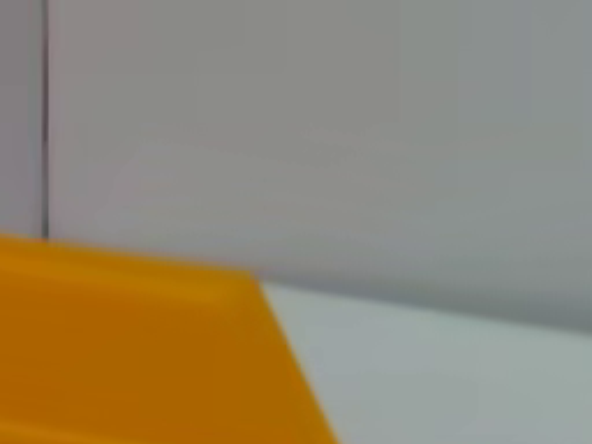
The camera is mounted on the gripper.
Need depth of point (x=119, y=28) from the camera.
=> 74 centimeters
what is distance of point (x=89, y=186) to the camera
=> 77 centimeters
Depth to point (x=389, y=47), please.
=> 71 centimeters
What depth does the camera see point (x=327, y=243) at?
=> 75 centimeters
